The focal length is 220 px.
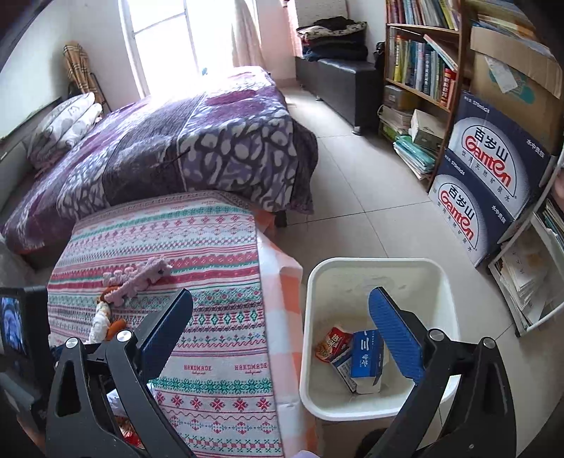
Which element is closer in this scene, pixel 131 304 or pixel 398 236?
pixel 131 304

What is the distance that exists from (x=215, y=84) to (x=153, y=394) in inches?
47.39

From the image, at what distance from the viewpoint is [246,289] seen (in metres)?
0.29

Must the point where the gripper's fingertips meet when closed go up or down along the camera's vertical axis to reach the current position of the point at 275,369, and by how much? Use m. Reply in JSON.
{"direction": "down", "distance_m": 0.127}

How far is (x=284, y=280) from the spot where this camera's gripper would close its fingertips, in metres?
0.18

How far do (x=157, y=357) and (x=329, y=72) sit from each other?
1522mm

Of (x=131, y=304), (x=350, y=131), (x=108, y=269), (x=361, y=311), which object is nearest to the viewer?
(x=131, y=304)

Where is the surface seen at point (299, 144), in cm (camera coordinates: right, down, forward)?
(4.2, -20.9, 50.0)

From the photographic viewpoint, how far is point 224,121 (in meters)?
0.48

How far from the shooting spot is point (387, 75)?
76.9 centimetres

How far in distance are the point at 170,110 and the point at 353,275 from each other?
0.84 metres

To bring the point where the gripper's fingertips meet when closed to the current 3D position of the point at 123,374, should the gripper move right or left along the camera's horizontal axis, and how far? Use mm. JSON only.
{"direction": "left", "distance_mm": 52}

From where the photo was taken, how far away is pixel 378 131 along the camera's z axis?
1.05 meters

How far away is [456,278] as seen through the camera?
511 millimetres

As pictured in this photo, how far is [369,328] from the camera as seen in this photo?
1.360ft

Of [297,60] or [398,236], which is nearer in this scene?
[398,236]

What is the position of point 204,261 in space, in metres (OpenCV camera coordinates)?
(-0.120, 0.049, 0.322)

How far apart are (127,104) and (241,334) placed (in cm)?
286.4

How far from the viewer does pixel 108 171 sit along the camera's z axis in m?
0.44

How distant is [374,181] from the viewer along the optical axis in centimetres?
82.6

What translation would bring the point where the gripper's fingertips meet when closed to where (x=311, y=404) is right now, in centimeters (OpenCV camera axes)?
(3.1, 15.8, 5.5)

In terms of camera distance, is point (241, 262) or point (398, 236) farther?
point (398, 236)

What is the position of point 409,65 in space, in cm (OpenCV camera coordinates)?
(56.2, -73.0, 62.8)

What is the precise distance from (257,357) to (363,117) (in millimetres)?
1172

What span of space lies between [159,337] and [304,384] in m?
0.20

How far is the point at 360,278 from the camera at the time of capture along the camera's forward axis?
0.33 metres

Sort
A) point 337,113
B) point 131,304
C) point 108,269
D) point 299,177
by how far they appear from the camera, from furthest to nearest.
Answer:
point 337,113
point 299,177
point 108,269
point 131,304
